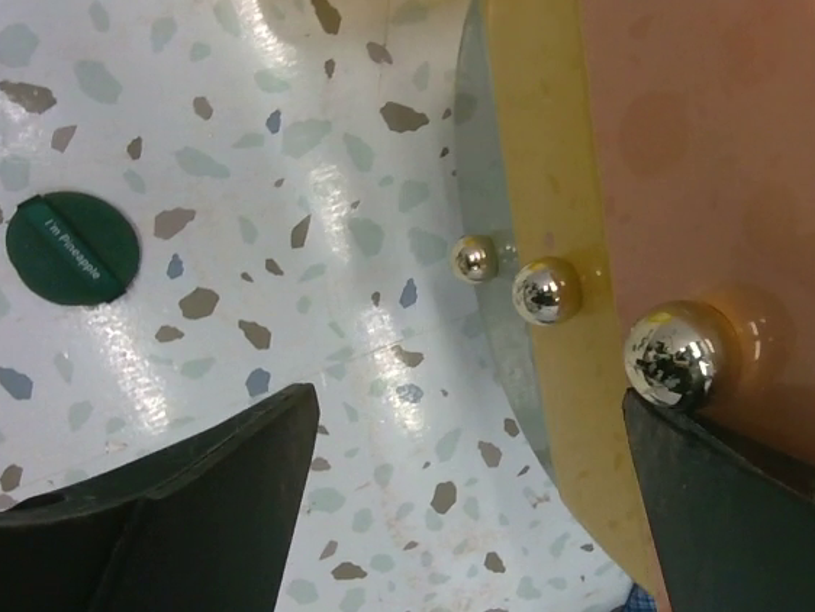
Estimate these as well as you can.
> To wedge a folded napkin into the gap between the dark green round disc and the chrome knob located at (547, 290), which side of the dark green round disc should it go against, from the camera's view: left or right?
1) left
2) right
2) right
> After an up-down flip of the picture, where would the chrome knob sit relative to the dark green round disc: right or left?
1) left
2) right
2) right
